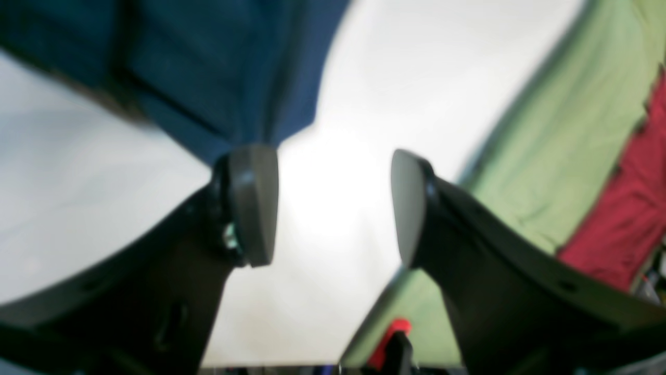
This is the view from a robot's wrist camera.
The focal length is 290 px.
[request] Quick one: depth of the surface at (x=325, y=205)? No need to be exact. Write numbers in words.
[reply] One hundred ninety-two millimetres.
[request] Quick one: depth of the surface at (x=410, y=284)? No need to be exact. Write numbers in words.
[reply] Two hundred sixty-one millimetres.
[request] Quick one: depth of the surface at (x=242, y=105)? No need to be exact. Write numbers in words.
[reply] One hundred forty-one millimetres.
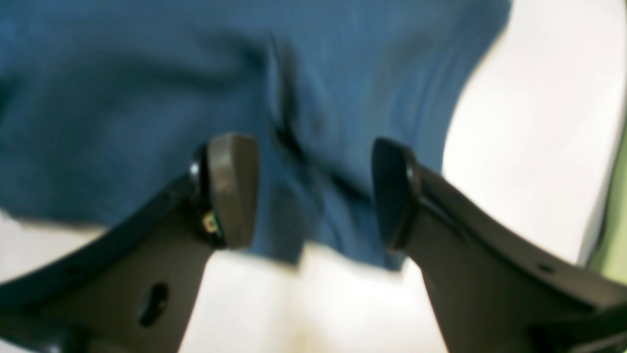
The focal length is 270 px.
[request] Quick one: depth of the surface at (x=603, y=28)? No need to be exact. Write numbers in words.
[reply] Two hundred four millimetres.
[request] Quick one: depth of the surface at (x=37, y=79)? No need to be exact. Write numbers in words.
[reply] One hundred twenty-seven millimetres.
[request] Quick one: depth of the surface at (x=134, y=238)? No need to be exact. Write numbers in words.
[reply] Sixty-one millimetres.
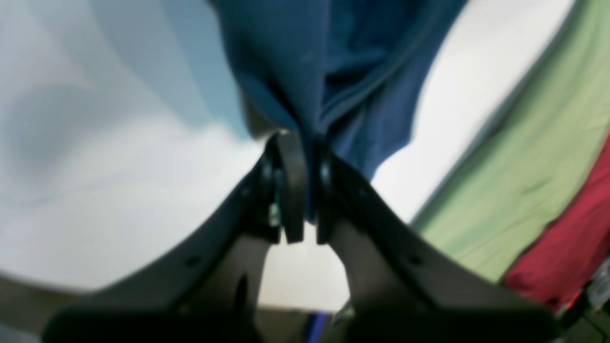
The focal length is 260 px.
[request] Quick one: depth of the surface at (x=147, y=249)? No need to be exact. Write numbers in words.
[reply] One hundred fifty millimetres.
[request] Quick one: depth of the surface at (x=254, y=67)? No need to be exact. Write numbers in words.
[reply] One hundred sixteen millimetres.
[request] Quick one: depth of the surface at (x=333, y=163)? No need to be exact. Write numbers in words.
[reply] Ninety-five millimetres.
